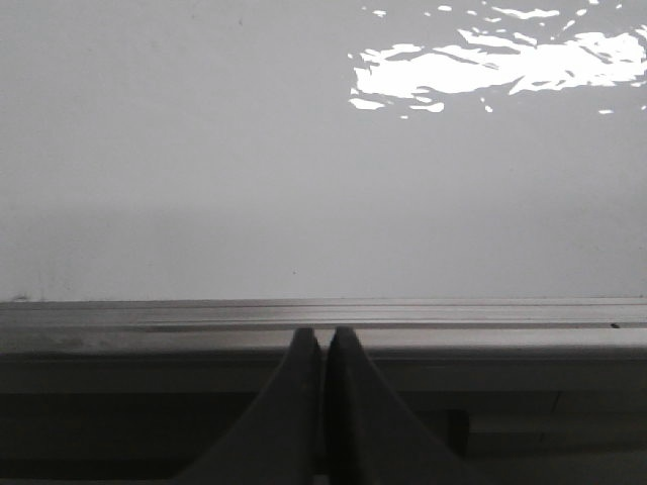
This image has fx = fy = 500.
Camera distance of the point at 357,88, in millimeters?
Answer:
Around 199 mm.
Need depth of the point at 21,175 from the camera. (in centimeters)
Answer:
Around 19.8 cm.
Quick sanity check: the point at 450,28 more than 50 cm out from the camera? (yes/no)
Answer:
No.
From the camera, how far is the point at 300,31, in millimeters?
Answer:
Around 204 mm.
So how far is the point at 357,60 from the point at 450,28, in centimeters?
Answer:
Around 3.9 cm.
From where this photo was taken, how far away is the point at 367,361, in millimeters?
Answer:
Around 95 mm.
